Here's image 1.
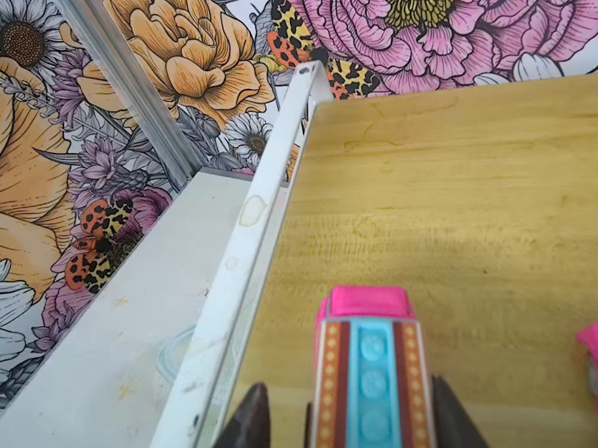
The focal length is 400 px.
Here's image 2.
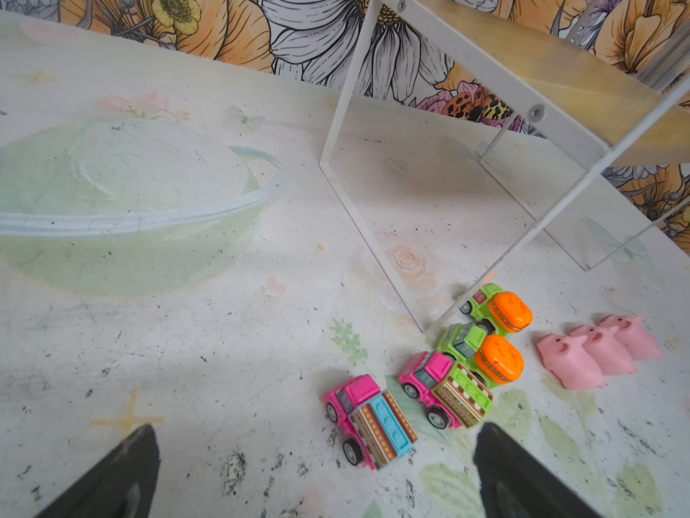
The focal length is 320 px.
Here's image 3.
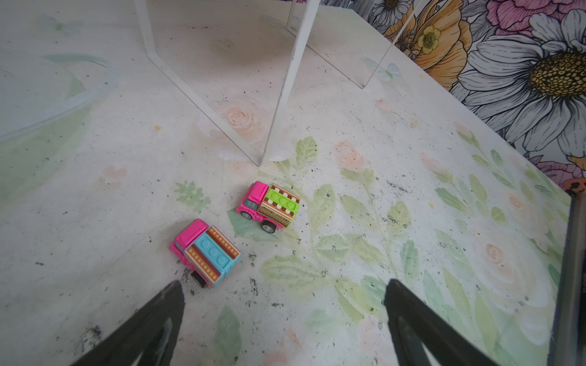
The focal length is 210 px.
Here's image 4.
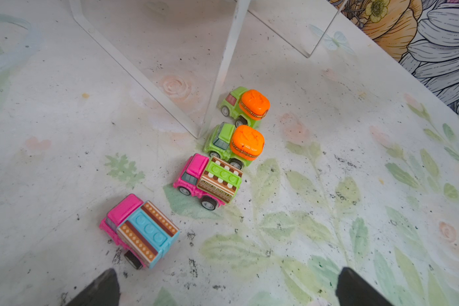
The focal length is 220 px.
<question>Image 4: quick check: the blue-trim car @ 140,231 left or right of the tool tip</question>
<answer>Left</answer>
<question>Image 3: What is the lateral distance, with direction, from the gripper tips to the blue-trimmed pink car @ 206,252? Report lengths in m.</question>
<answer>0.051m to the left</answer>
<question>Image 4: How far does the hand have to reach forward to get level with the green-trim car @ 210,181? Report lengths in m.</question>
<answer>0.080m</answer>
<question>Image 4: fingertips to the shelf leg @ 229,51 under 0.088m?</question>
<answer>No</answer>
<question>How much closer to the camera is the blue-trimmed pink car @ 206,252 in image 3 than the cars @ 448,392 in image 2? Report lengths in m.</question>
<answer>0.062m</answer>
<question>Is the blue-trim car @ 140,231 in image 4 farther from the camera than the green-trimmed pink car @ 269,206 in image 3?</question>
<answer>No</answer>
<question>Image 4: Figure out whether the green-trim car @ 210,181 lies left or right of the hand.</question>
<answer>Left</answer>
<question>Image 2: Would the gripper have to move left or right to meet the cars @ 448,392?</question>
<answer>Right</answer>
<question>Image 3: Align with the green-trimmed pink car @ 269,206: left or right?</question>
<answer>Left</answer>
